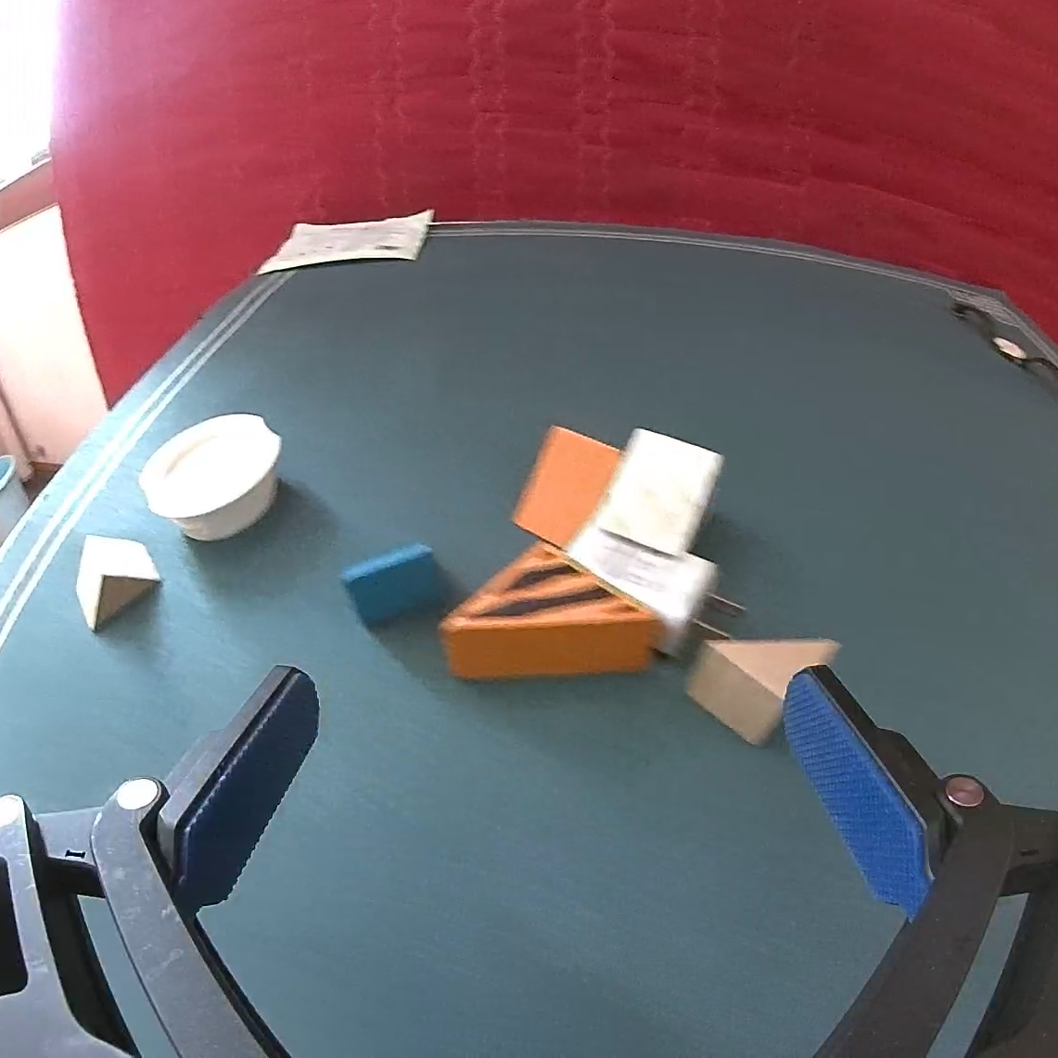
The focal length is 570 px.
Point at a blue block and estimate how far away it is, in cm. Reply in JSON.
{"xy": [393, 581], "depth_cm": 17.2}
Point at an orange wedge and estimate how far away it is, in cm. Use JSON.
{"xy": [552, 631], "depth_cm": 15.3}
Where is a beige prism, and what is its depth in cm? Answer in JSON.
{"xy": [747, 677], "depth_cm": 13.9}
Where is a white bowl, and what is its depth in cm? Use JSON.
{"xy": [210, 477], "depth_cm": 20.4}
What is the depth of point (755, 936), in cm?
10.9
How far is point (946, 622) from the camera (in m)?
0.18
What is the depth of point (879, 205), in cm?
45.0
